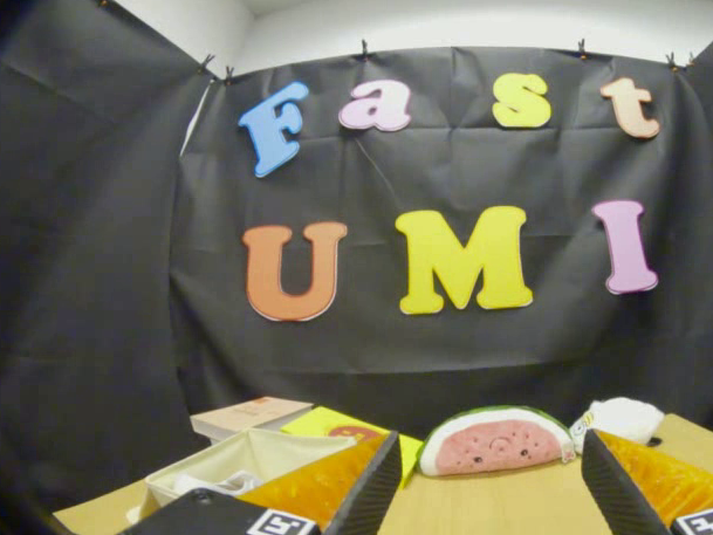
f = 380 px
* **depth to the watermelon-slice plush at [496, 441]:** 57.5 cm
* **the flat cardboard box at [251, 412] depth:** 78.2 cm
* **depth of the pale open box at [237, 463]:** 48.6 cm
* **camera depth of the surface at [520, 505]:** 44.7 cm
* **distant one of the surface at [203, 146], the surface at [397, 285]:** The surface at [203, 146]
* **camera range to the surface at [344, 237]:** 108.3 cm
* **depth reading for the surface at [286, 52]:** 133.4 cm
